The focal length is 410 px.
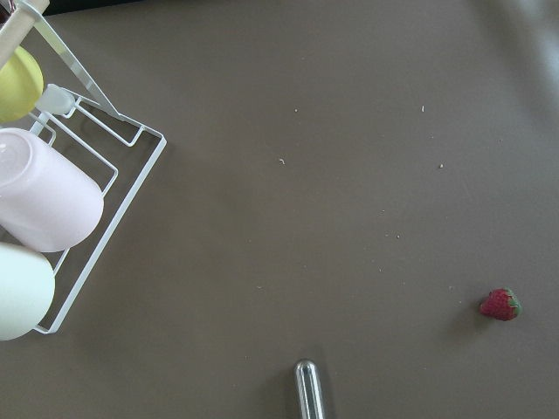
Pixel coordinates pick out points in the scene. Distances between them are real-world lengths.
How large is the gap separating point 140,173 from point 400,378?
0.34 meters

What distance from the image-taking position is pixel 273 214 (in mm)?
434

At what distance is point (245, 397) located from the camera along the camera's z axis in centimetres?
39.1

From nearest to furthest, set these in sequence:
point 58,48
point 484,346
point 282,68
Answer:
point 58,48, point 484,346, point 282,68

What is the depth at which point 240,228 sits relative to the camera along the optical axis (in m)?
0.43

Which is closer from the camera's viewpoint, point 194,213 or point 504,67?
point 194,213

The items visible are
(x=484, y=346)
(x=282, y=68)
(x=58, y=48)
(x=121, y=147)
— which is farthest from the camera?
(x=282, y=68)

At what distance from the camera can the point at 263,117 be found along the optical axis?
46.0 cm

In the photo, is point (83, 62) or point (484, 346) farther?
point (83, 62)

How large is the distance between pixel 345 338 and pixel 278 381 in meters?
0.08

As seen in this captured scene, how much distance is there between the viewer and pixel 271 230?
43.0 cm

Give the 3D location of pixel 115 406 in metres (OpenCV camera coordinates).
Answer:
(-0.156, 0.185, 0.384)

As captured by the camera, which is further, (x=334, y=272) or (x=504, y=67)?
(x=504, y=67)

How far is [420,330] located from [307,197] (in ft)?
0.59

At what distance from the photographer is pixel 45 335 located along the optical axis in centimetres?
39.6

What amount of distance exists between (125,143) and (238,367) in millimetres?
253

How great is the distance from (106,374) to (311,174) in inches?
11.32

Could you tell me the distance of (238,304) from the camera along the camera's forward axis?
41.1 cm

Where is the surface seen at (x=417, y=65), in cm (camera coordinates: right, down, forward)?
(16.4, -17.5, 48.3)

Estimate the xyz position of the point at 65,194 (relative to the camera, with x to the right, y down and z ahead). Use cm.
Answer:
(-15.9, -1.3, 30.0)

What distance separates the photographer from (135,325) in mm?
402

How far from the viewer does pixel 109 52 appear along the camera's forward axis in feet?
1.54

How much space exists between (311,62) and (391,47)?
100mm
